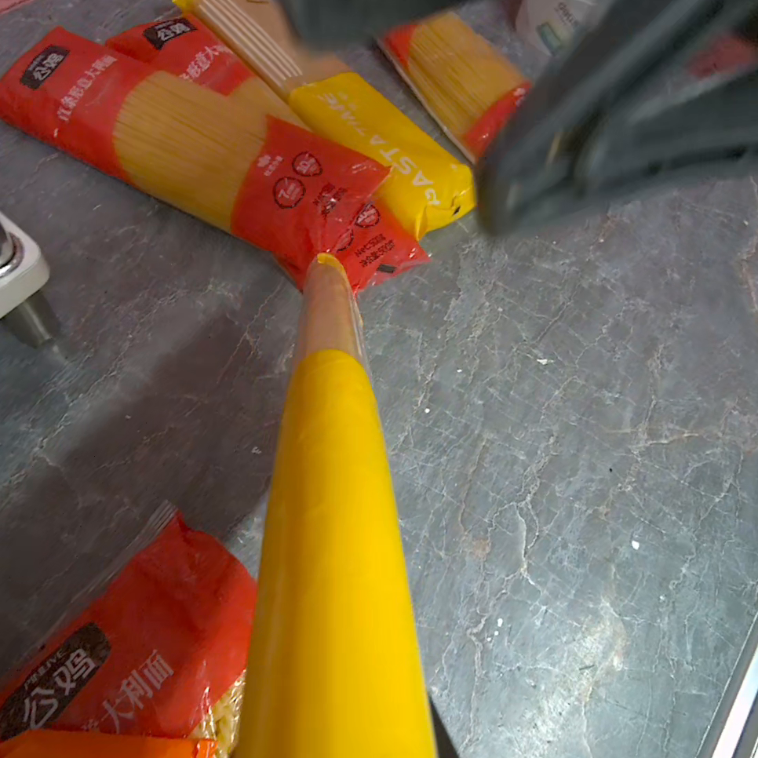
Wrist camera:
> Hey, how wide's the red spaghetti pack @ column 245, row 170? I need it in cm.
8.4 cm
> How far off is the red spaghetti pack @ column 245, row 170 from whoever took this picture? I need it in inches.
13.8 in
